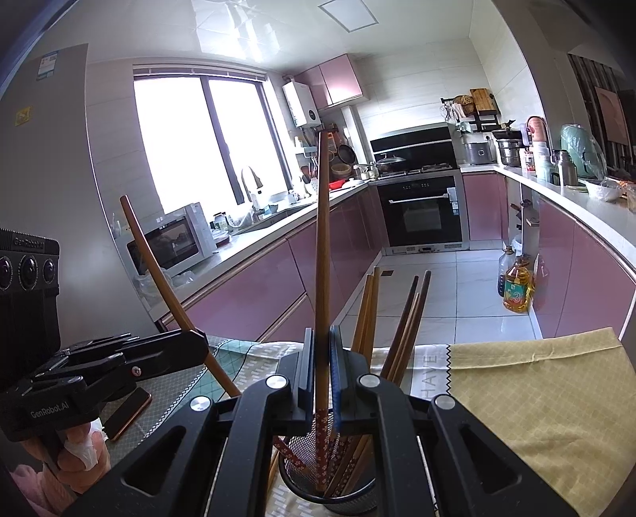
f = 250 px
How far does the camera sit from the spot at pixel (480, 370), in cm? The spot at pixel (480, 370) sits about 25.1 cm away.
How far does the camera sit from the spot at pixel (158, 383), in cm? The spot at pixel (158, 383) sits about 40.6 cm away.
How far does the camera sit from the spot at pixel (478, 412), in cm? The spot at pixel (478, 412) sits about 20.4 cm away.
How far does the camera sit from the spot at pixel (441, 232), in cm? The spot at pixel (441, 232) sits about 208.9 cm away.
